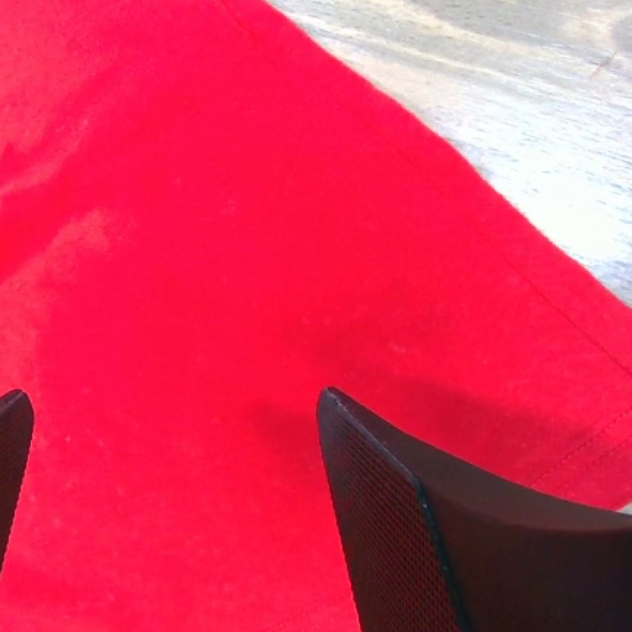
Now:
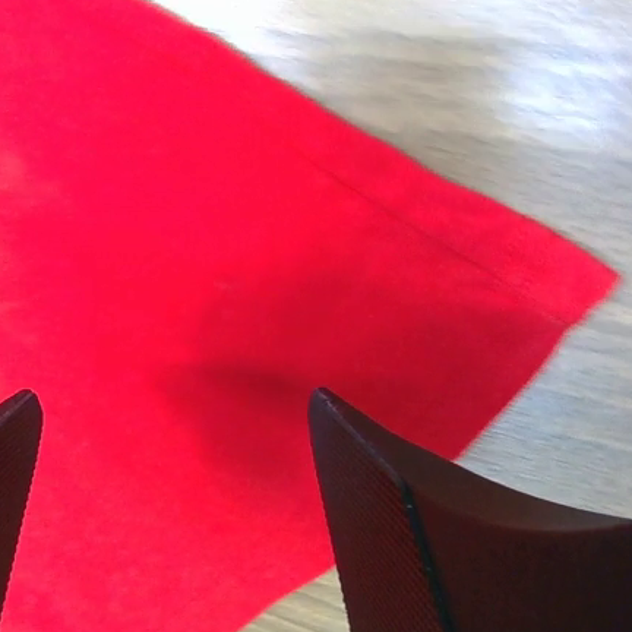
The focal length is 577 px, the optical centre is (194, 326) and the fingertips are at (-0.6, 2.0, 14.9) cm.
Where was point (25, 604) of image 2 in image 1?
[103, 603]
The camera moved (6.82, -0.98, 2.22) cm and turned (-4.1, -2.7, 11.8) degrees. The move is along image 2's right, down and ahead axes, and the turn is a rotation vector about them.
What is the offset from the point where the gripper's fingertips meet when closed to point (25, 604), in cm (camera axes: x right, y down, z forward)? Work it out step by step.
In image 1: (103, 603)
Lens distortion: small
With the camera's turn undone = (103, 603) rotated by (4.1, 2.7, -11.8) degrees = (185, 562)
Disparity in x = 185 - 25 = 160 px
Pixels from centre = 185 - 194 = -9 px
Depth = (focal length * move right - pixels from centre * move ahead) / disparity = (577 * 6.82 - (-9) * 2.22) / 160 = (3935.14 - (-19.98)) / 160 = 3955.12 / 160 = 24.7 cm
Right of the camera: about -7.3 cm
Down from the camera: about 12.1 cm
Offset = (right, down, depth) - fingertips = (-7.3, 12.1, 24.7) - (-0.6, 2.0, 14.9) = (-6.7, 10.1, 9.8) cm
Between the fingers? no
